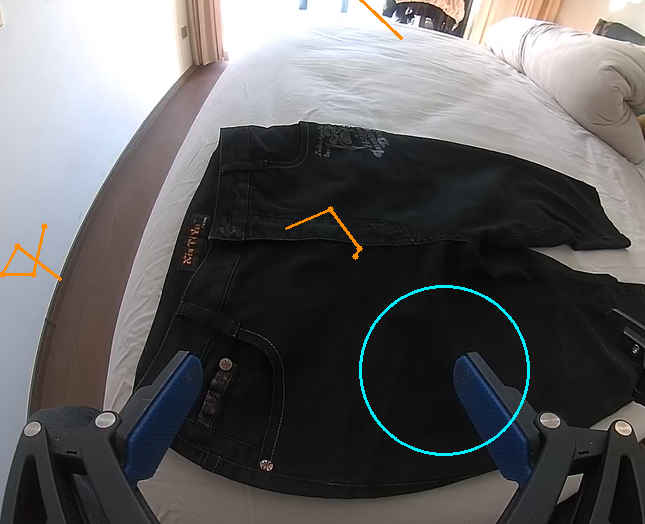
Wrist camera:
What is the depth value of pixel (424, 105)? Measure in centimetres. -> 58.1 centimeters
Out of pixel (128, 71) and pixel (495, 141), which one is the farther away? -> pixel (128, 71)
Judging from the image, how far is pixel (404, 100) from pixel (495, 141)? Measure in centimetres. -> 21.3 centimeters
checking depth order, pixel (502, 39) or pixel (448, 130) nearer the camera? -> pixel (448, 130)
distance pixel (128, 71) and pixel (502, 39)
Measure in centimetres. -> 192.1 centimeters
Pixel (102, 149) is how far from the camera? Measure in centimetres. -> 113.0 centimeters
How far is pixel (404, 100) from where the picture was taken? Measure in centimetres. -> 58.0 centimeters
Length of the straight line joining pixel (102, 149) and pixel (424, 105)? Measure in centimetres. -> 141.9 centimeters
